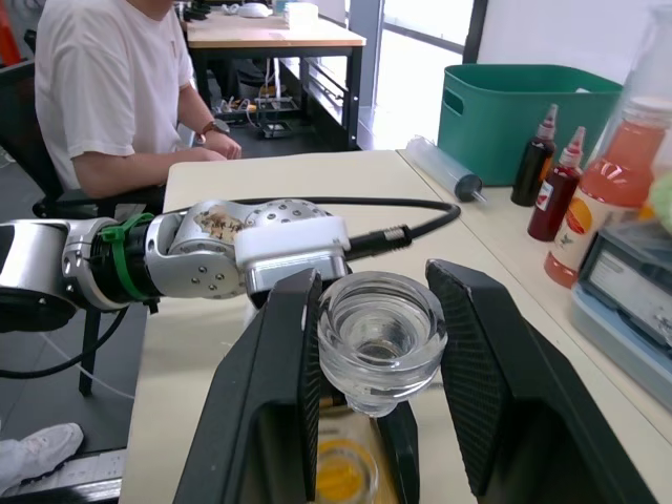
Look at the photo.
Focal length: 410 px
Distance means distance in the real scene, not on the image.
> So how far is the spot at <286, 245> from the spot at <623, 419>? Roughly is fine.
~32 cm
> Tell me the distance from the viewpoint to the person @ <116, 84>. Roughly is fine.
~79 cm
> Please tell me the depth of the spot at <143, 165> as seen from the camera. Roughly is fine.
~84 cm
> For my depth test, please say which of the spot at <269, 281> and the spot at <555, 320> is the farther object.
the spot at <555, 320>
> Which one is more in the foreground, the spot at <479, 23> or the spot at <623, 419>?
the spot at <623, 419>
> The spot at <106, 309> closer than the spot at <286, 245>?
no
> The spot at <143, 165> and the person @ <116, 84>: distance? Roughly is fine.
~16 cm
